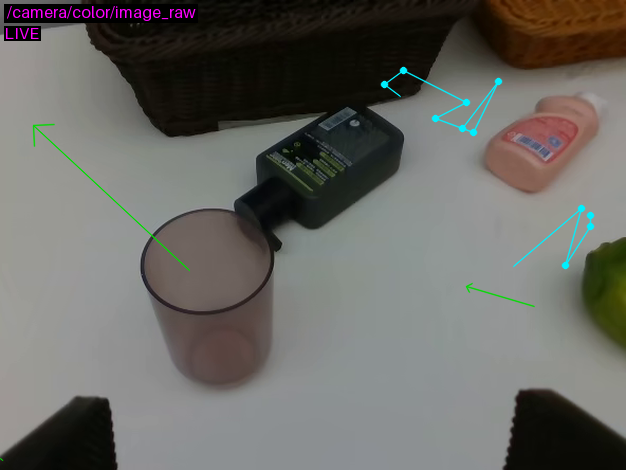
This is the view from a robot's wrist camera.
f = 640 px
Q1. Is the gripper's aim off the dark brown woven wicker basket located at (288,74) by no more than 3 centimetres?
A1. yes

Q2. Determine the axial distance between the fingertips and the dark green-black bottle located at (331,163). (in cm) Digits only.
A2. 34.7

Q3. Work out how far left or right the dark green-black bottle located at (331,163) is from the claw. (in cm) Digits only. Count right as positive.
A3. 2.6

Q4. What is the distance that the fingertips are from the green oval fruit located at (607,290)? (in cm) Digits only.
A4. 33.0

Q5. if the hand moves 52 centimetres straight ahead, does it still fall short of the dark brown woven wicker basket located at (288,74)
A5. no

